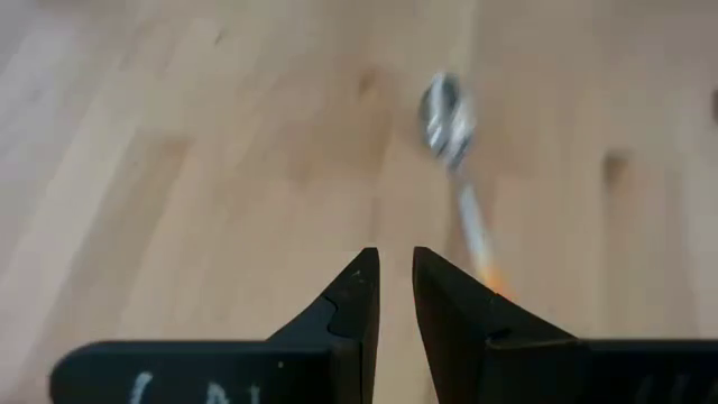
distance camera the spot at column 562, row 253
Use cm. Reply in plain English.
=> The spot at column 562, row 253 has a depth from the camera of 20.9cm.
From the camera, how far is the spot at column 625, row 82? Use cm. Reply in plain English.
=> The spot at column 625, row 82 has a depth from the camera of 24.3cm.
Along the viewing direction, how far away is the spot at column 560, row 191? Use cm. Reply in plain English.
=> The distance from the camera to the spot at column 560, row 191 is 22.2cm.
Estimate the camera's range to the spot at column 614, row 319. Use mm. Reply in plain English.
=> The range from the camera to the spot at column 614, row 319 is 195mm.
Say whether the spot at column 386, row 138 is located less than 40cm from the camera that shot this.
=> yes
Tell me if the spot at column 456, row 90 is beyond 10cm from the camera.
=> yes
